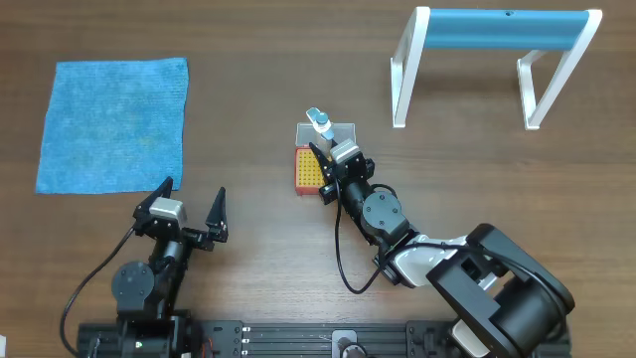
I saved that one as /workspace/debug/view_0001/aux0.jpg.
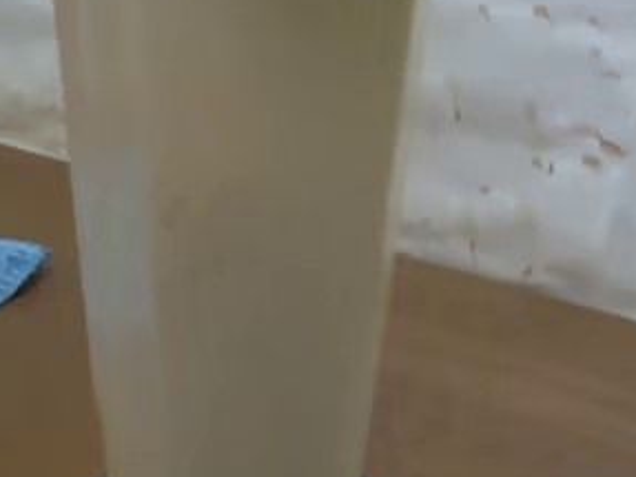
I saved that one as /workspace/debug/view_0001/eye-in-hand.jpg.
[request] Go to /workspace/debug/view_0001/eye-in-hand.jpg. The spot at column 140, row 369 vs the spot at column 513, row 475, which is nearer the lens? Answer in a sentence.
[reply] Of the spot at column 140, row 369 and the spot at column 513, row 475, the one in front from the camera's view is the spot at column 140, row 369.
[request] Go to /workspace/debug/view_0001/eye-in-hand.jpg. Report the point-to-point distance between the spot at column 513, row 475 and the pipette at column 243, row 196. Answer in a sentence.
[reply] In the real scene, the spot at column 513, row 475 and the pipette at column 243, row 196 are separated by 33.6 centimeters, point to point.
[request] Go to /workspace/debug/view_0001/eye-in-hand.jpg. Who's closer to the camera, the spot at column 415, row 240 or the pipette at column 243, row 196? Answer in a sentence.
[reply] Measured from the camera, the closer of the spot at column 415, row 240 and the pipette at column 243, row 196 is the pipette at column 243, row 196.
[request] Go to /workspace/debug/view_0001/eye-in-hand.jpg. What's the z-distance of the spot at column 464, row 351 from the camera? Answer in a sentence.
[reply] The z-distance from the camera to the spot at column 464, row 351 is 44.9 centimeters.
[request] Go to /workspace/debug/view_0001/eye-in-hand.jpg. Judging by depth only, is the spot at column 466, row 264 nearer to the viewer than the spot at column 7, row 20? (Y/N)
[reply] Y
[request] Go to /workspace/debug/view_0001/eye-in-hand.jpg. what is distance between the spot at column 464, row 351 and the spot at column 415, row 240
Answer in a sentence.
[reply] As the crow flies, the spot at column 464, row 351 to the spot at column 415, row 240 is 13.0 centimeters.
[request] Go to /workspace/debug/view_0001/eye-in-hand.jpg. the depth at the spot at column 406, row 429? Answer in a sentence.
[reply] The spot at column 406, row 429 sits 37.6 centimeters from the camera.
